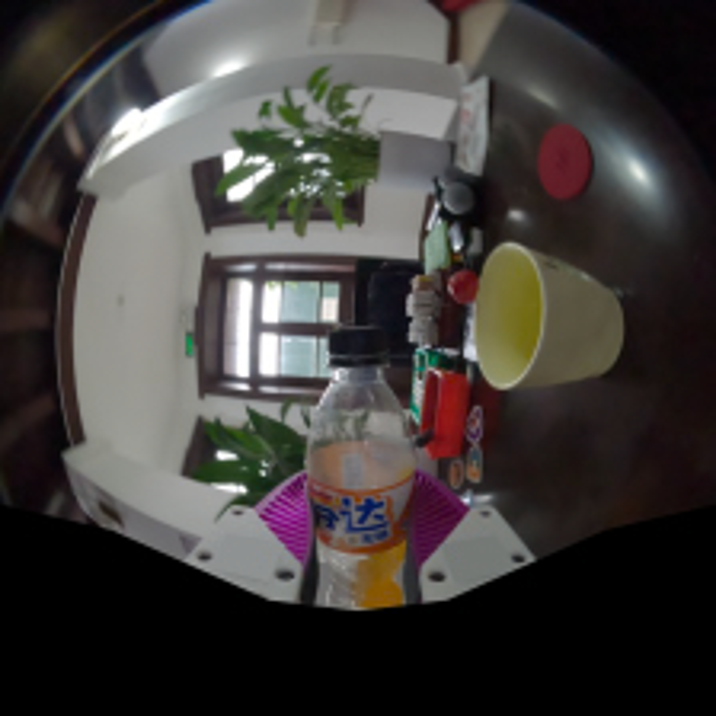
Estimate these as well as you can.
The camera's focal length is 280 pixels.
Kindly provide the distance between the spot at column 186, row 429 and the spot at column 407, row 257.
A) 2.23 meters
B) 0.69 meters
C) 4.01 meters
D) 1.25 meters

C

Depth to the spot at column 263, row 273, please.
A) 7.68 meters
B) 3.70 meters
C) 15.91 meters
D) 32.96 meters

B

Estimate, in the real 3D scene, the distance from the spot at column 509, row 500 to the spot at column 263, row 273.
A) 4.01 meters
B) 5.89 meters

A

